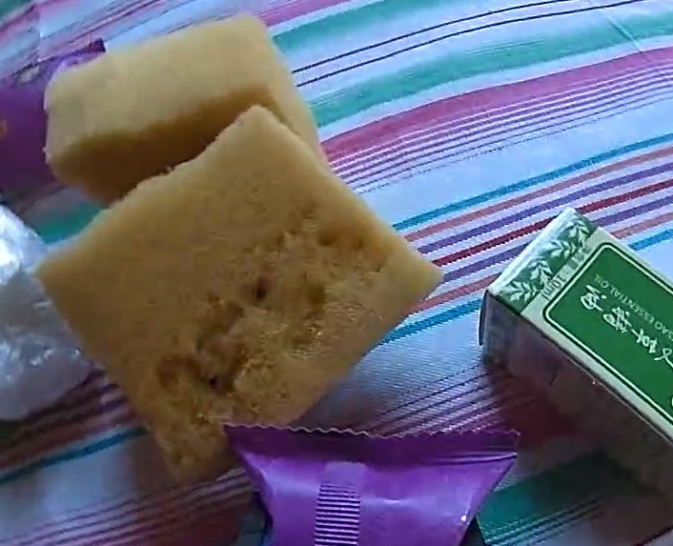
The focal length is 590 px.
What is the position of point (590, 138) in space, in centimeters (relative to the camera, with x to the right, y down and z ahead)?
(7.8, -4.4, 16.7)

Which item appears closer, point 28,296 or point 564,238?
point 564,238

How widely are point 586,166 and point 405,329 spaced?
0.075 meters

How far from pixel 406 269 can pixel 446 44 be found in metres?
0.113

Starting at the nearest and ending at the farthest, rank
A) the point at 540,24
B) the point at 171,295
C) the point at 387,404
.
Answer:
the point at 171,295, the point at 387,404, the point at 540,24

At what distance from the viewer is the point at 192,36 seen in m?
0.138

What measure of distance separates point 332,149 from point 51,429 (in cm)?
11.8

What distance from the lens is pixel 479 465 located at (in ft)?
0.320

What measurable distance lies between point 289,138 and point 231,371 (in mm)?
49

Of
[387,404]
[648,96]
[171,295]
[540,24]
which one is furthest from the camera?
[540,24]

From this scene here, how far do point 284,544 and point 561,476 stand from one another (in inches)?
2.69

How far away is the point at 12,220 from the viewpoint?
0.154 meters

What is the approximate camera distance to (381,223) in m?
0.121

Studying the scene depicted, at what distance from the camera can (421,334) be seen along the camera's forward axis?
145 mm

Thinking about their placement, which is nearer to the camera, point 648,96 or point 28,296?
point 28,296

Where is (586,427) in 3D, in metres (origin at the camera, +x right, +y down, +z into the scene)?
(0.057, 0.034, 0.121)

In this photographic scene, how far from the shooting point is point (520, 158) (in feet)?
0.547

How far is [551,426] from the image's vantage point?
12.7 cm

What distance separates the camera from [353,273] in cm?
12.0

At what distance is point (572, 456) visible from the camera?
0.123 m

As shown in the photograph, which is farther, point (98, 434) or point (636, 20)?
point (636, 20)

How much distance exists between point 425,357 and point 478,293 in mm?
22

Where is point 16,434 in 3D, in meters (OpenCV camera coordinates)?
(-0.096, 0.045, 0.151)
